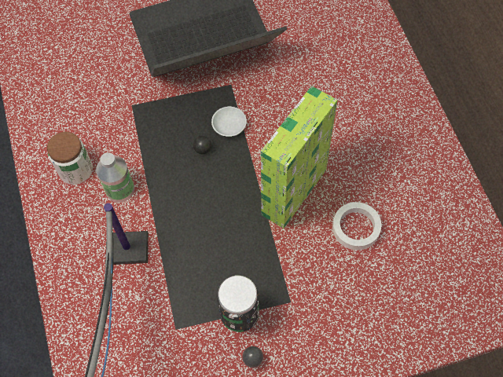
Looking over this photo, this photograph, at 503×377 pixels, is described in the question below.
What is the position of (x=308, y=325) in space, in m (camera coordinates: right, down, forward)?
(0.118, 0.285, 1.490)

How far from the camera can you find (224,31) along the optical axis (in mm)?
1815

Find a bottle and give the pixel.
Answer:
(115,177)

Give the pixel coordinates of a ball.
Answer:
[252,356]

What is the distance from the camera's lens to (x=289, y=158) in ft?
4.368

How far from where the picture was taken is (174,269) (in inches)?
61.02

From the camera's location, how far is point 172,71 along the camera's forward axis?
1.775 meters

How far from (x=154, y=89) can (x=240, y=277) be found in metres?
0.591

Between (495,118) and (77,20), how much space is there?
1.458 metres

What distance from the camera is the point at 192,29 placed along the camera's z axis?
1.821m

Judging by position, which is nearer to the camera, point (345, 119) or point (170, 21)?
point (345, 119)

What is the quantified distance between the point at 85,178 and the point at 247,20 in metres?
0.584

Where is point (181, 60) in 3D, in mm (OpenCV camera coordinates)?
(-155, -282, 1583)

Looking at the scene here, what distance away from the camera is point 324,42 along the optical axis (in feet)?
5.944

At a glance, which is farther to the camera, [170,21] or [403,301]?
[170,21]

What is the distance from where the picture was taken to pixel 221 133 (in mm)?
1686

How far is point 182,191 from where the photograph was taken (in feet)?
5.356

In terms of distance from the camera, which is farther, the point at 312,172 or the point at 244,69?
the point at 244,69

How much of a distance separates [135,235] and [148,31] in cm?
56.0
